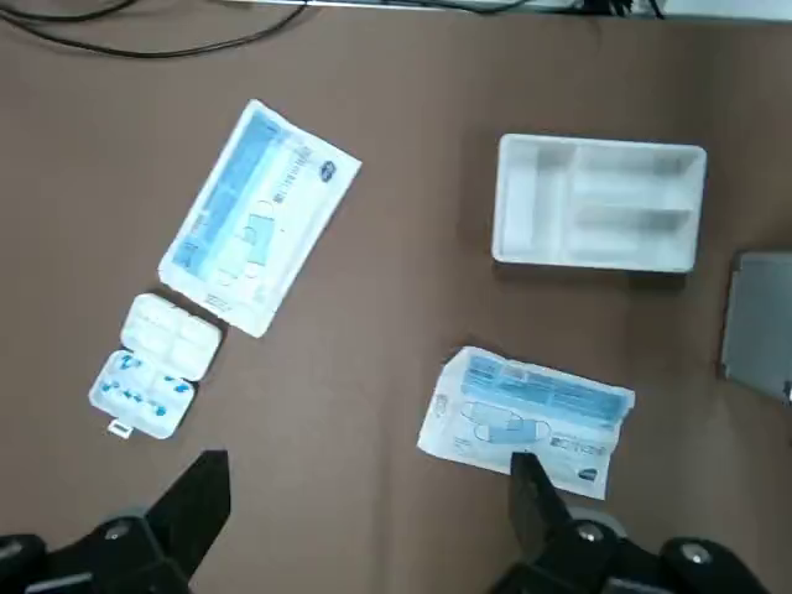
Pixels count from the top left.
Give your best guess for how wide the white partition at (600,204) is. Answer in mm. Roughly is fine. Just the number.
149
